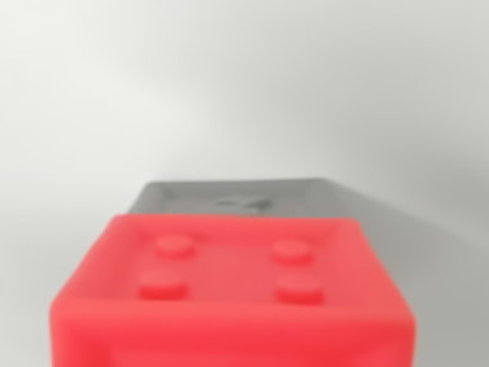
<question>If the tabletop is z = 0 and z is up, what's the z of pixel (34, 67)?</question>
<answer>0 mm</answer>
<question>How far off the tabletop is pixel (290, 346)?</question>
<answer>105 mm</answer>
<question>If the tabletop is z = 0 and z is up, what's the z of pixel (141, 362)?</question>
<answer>106 mm</answer>
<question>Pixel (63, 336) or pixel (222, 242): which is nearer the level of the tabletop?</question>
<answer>pixel (222, 242)</answer>
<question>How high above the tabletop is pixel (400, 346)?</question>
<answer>105 mm</answer>
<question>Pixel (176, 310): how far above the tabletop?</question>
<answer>103 mm</answer>
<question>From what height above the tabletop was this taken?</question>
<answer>199 mm</answer>
